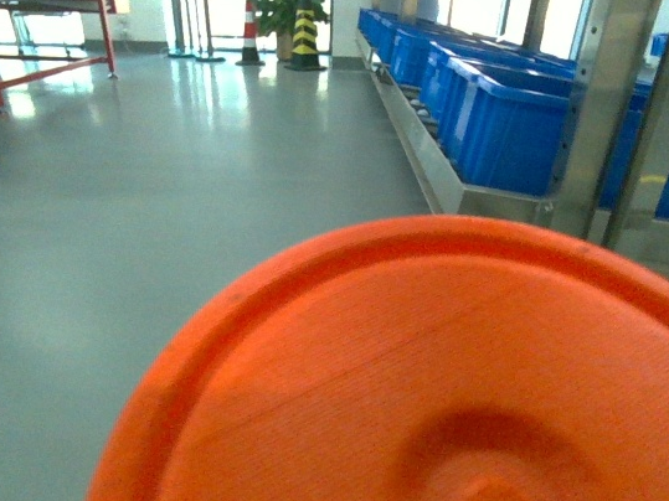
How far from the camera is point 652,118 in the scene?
0.651 meters

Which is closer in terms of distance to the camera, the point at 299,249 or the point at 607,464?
the point at 607,464

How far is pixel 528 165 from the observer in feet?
2.707

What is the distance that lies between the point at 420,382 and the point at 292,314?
27 millimetres

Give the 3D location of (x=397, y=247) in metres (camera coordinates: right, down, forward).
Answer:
(0.013, -0.001, 0.104)

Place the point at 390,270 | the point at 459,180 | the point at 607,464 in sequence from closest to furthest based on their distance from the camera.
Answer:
the point at 607,464
the point at 390,270
the point at 459,180

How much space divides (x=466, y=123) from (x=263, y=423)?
2.963 feet

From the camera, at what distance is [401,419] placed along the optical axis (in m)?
0.082

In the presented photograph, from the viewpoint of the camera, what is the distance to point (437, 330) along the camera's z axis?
3.57 inches

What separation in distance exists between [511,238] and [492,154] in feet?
2.525

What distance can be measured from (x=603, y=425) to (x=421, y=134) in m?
1.117

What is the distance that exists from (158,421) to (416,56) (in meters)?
1.692

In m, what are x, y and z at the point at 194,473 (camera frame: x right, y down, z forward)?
(-0.023, 0.037, 0.080)

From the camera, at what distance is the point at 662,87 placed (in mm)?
636

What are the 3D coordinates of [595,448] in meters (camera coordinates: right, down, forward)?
(0.043, 0.032, 0.080)

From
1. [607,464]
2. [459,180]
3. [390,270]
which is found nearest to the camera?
[607,464]

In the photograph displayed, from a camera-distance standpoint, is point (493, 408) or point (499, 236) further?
point (499, 236)

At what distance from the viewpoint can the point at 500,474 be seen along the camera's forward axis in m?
0.080

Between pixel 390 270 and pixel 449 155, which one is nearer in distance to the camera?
pixel 390 270

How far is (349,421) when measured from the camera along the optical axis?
0.269 feet

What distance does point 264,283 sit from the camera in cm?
9.9

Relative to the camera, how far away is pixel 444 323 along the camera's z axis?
0.091m

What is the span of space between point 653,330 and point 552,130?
78.1 cm
